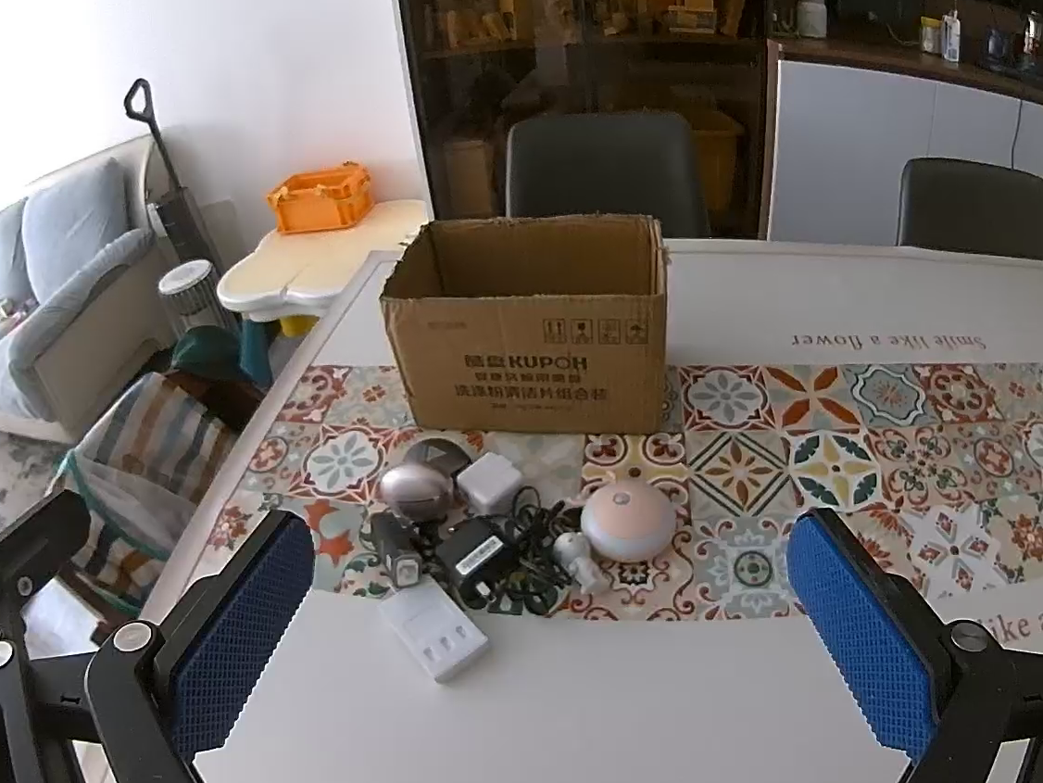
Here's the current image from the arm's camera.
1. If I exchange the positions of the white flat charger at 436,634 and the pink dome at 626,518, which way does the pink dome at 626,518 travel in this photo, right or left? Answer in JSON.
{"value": "left"}
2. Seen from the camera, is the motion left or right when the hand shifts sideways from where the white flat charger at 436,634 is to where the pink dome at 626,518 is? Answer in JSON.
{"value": "right"}
